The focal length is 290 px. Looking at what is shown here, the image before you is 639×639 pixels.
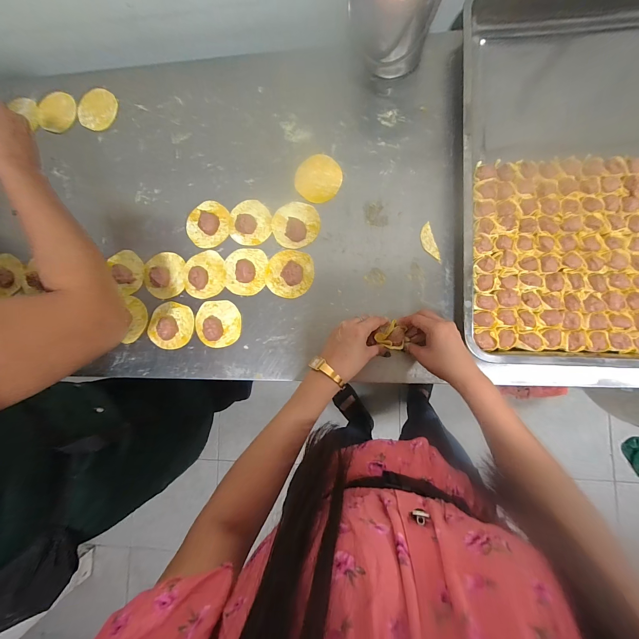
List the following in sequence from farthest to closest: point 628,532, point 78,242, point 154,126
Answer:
1. point 628,532
2. point 154,126
3. point 78,242

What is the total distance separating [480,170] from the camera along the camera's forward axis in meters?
0.446

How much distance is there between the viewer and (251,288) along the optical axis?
1.655 ft

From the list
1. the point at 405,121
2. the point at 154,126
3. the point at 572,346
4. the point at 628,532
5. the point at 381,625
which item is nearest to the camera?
the point at 381,625

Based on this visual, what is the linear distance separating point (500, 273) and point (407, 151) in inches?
10.05

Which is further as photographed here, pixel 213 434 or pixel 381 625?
pixel 213 434

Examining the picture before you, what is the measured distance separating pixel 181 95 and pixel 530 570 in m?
0.823

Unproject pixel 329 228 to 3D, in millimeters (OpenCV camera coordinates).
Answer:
(16, -156, 498)

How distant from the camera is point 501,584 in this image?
6.66 inches

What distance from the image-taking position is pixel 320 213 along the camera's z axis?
499 mm

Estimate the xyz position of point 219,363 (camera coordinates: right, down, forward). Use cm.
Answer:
(-17.3, 7.7, 50.2)

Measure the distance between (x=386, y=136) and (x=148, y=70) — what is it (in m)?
0.485

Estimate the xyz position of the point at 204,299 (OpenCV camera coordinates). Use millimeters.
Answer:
(-201, -35, 511)

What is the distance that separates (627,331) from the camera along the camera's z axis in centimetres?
40.5

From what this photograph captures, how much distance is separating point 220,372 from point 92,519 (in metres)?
0.265

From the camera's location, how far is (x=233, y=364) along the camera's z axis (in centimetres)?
49.6

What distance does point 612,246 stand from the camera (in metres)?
0.417

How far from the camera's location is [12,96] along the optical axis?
1.876ft

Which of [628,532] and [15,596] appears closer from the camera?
[15,596]

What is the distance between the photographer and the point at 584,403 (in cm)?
113.1

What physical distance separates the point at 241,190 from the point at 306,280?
0.670 ft

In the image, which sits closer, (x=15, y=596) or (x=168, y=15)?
(x=15, y=596)

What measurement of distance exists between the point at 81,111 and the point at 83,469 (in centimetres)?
64.3
